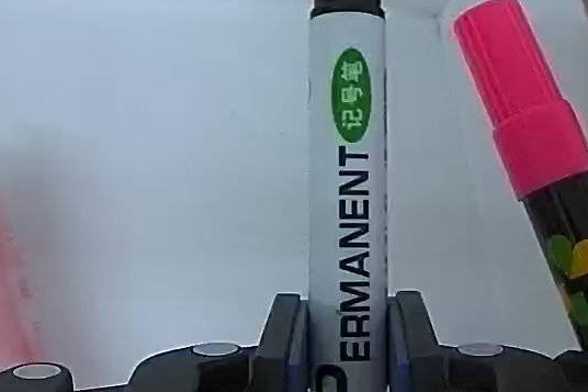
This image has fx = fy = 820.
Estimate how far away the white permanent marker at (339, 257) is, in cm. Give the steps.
Real size ≈ 1.4 cm
Opposite edges: (308, 257), (386, 257)
Size in pixels = 386 - 308 = 78 px
Distance from the camera = focal length × real size / size in pixels = 820 × 1.4 / 78 = 14.7 cm
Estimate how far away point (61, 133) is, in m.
0.304
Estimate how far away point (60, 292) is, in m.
0.272
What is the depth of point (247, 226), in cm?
30.5
